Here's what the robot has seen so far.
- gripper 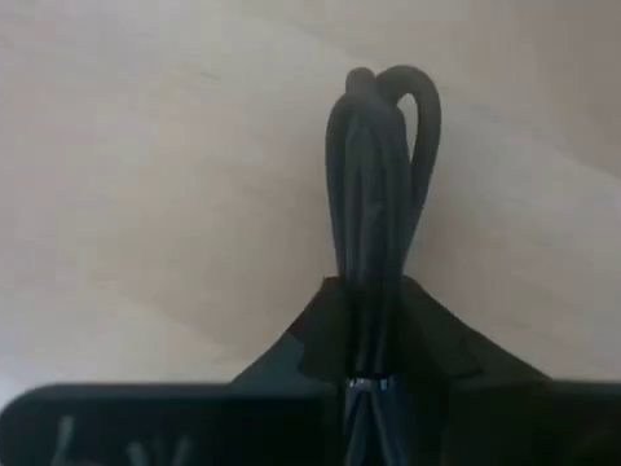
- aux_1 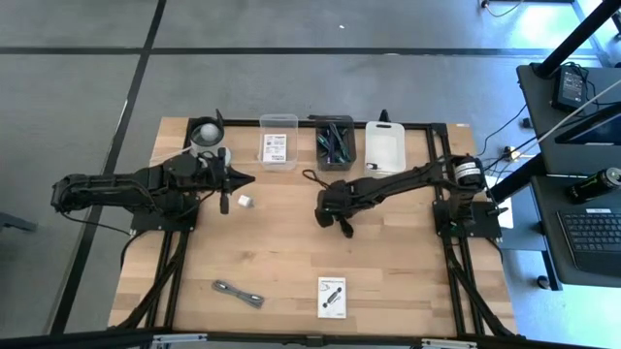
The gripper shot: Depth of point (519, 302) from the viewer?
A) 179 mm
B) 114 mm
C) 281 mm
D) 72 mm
B
